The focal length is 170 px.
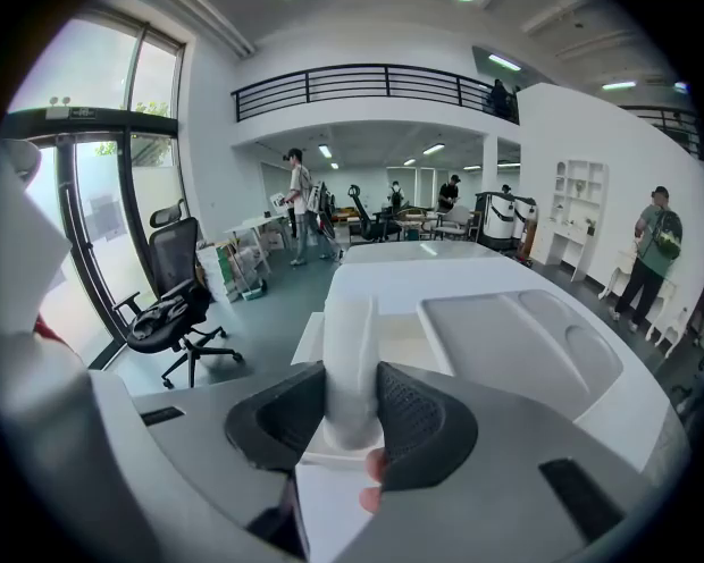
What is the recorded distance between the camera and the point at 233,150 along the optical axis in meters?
2.551

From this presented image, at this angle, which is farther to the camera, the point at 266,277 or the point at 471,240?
the point at 471,240

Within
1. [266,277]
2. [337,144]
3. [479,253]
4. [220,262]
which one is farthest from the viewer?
[337,144]

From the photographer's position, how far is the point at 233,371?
0.963 metres

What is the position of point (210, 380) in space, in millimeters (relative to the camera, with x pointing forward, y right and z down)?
(881, -963, 675)

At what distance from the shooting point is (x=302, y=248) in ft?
8.393

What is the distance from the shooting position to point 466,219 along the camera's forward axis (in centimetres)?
223.5

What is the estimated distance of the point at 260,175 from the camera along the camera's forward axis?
371.2cm

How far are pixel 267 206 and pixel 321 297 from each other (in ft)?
12.710

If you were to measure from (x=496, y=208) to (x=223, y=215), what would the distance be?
4.848 metres

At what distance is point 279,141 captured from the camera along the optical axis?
3.113 metres

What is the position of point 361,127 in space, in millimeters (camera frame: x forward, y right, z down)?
(2803, 183, -3134)

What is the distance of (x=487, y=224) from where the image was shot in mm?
2547

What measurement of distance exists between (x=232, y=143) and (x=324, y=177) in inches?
134.34

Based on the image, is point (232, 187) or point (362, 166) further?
point (362, 166)

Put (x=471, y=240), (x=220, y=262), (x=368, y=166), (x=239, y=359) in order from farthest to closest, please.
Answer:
(x=368, y=166)
(x=471, y=240)
(x=220, y=262)
(x=239, y=359)

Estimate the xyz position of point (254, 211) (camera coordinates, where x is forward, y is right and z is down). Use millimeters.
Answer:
(3599, -2295, -1646)

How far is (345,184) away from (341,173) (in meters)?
0.426

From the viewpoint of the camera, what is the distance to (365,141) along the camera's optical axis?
11.715 ft

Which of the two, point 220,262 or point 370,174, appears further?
point 370,174

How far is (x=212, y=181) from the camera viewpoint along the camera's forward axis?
220.1cm

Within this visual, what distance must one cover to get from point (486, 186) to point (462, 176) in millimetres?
3231

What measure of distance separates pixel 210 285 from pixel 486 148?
530.5 centimetres
